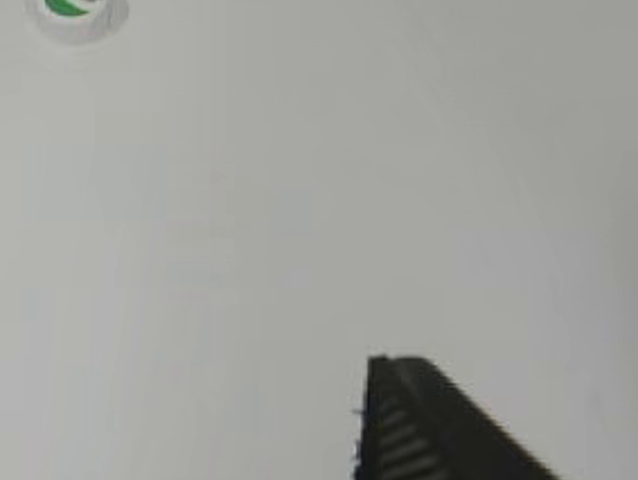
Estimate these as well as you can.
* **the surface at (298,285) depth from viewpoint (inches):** 16
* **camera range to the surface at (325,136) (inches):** 18
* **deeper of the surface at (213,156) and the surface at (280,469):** surface at (213,156)
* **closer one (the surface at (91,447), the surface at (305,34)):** surface at (91,447)
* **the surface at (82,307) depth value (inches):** 15
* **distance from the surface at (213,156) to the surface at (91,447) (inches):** 5
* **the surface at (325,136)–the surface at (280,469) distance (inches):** 6
